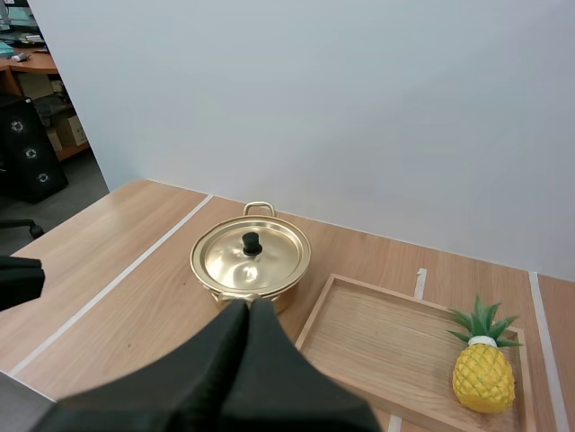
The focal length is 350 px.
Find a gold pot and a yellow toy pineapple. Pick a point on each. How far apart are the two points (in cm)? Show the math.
Gold pot: at (254, 256), depth ≈ 48.2 cm
Yellow toy pineapple: at (483, 382), depth ≈ 34.6 cm
Difference across the image ≈ 26.9 cm
Depth difference = 48.2 - 34.6 = 13.6 cm
Total distance = √(difference across the image² + depth difference²) = √(26.9² + 13.6²) = 30.1 cm
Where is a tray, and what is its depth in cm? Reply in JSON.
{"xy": [378, 339], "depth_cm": 45.2}
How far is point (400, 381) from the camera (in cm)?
40.5
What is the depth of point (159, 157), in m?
0.758
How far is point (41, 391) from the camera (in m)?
0.407
